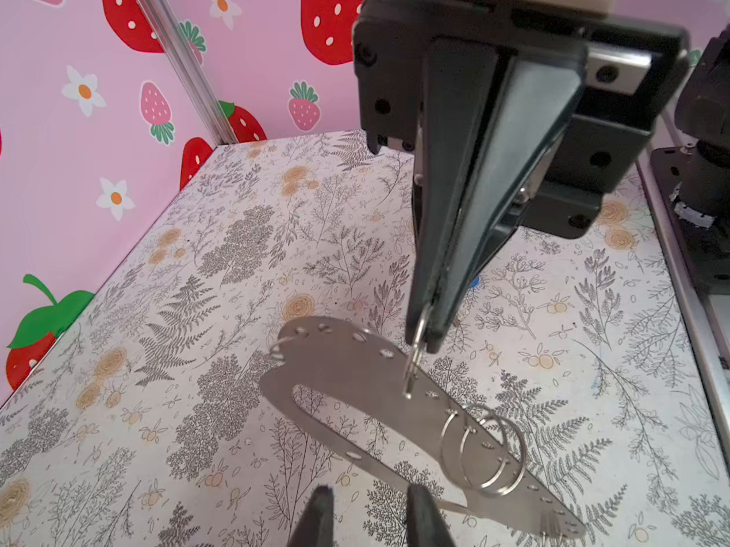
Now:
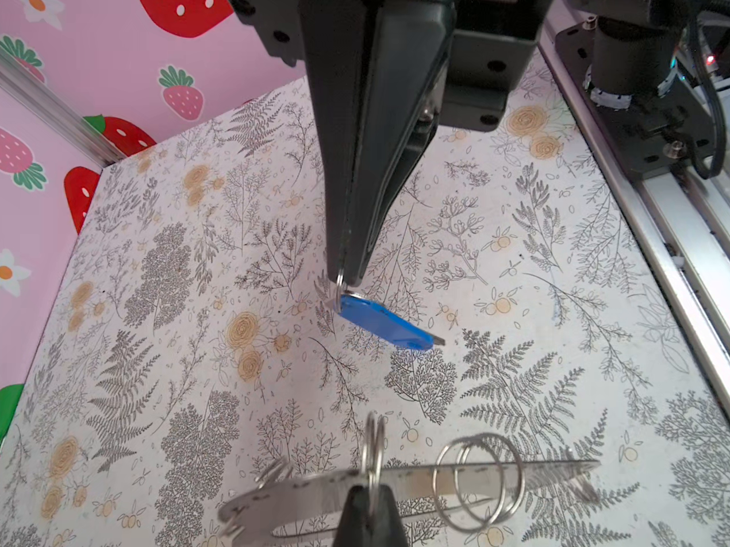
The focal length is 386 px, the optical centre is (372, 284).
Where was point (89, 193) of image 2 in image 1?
[200, 161]
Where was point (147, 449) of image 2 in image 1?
[184, 380]
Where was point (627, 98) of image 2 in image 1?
[710, 218]
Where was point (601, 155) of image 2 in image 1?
[673, 261]
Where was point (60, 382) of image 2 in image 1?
[127, 301]
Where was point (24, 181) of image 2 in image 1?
[157, 133]
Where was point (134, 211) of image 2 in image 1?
[234, 186]
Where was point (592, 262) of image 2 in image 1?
[643, 350]
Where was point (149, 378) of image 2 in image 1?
[205, 322]
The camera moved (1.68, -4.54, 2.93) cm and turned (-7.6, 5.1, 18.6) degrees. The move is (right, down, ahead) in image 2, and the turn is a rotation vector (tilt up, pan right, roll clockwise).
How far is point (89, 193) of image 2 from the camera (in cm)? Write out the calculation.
In image 1: (200, 161)
Lens distortion: small, but non-square pixels can throw off triangulation
Estimated depth ≈ 70.0 cm
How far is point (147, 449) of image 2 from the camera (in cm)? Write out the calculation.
In image 1: (184, 380)
Lens distortion: small, but non-square pixels can throw off triangulation
Estimated depth ≈ 38.6 cm
